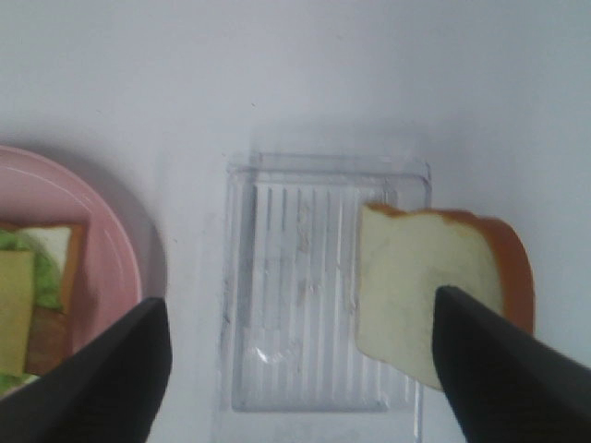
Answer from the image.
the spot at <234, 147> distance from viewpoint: 35 cm.
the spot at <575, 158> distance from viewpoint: 37 cm.
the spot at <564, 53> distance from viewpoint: 37 cm.
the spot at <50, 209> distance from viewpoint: 33 cm.
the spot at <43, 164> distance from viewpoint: 32 cm.
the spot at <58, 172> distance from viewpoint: 32 cm.
